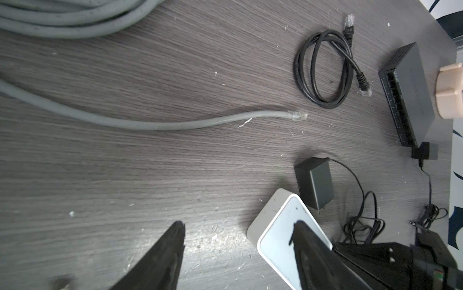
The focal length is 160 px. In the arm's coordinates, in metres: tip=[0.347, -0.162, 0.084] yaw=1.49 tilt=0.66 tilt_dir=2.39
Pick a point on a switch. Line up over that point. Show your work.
Switch: at (413, 95)
Going straight down, the gripper lands at: (203, 196)
Error right in the picture ≈ 0.386 m
Error up in the picture ≈ 0.133 m
Picture right, in the arm's axes = (cos(yaw), sin(yaw)) = (cos(1.49), sin(1.49)) = (0.081, 0.997)
Picture up, in the arm's axes = (-sin(yaw), cos(yaw)) = (-0.997, 0.081)
Move = error right × picture right + error up × picture up = 0.386 × (0.081, 0.997) + 0.133 × (-0.997, 0.081) = (-0.101, 0.396) m
New position = tip + move = (0.347, -0.162) + (-0.101, 0.396) = (0.246, 0.234) m
Distance to move = √((-0.101)² + 0.396²) = 0.409 m
Lined up before moving (within 0.02 m)? 0.409 ≥ 0.02, so no
